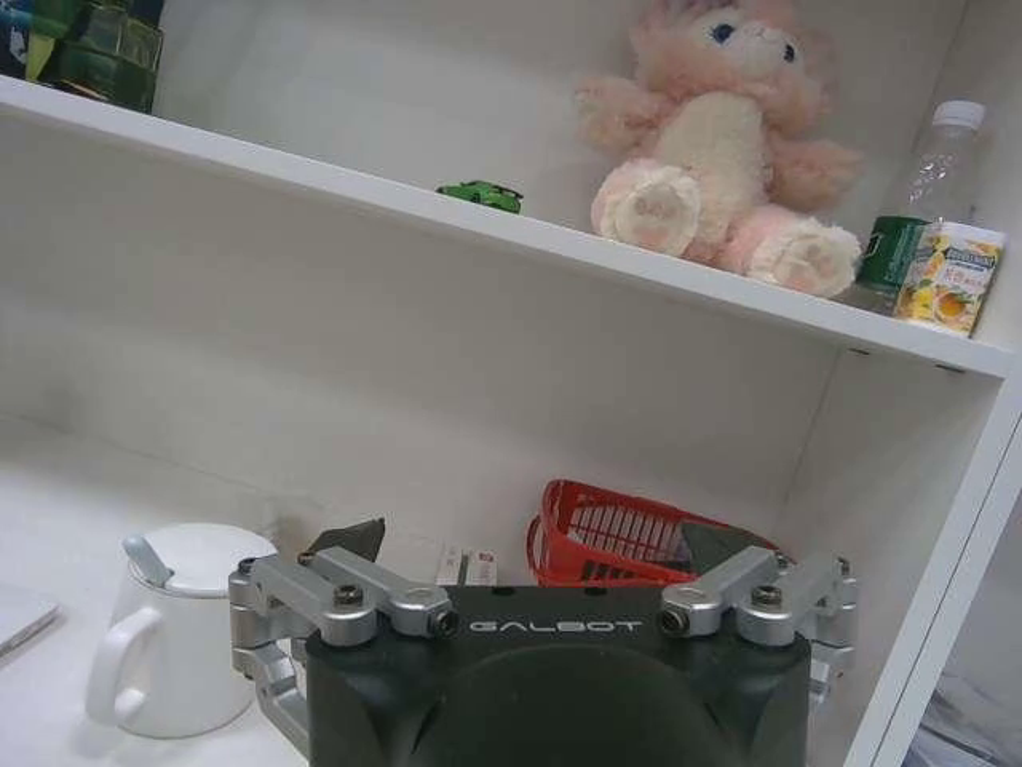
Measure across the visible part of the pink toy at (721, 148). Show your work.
True span: about 19.8 cm
Edges: (602, 148), (842, 148)
Span in the image = 842 - 602 = 240 px
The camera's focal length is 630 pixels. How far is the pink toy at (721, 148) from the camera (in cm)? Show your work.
Distance from the camera = focal length * true span / span in the image = 630 * 19.8 / 240 = 52.0 cm
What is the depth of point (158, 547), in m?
0.372
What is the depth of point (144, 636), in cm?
33.9
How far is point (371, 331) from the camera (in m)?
0.675
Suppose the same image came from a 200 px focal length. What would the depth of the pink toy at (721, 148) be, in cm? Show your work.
Distance from the camera = focal length * true span / span in the image = 200 * 19.8 / 240 = 16.5 cm
